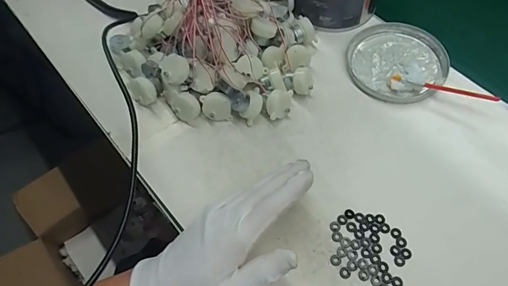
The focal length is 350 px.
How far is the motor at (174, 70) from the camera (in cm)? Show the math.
Edge pixels: (174, 53), (174, 86)
Physical span ≈ 3.7 cm
Span in the image = 86 − 53 = 33 px
Depth = focal length × physical span ÷ span in the image = 350 × 3.7 ÷ 33 = 39.2 cm
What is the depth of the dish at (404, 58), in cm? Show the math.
Edge pixels: (345, 63), (450, 63)
Physical span ≈ 13.9 cm
Span in the image = 450 − 345 = 105 px
Depth = focal length × physical span ÷ span in the image = 350 × 13.9 ÷ 105 = 46.3 cm
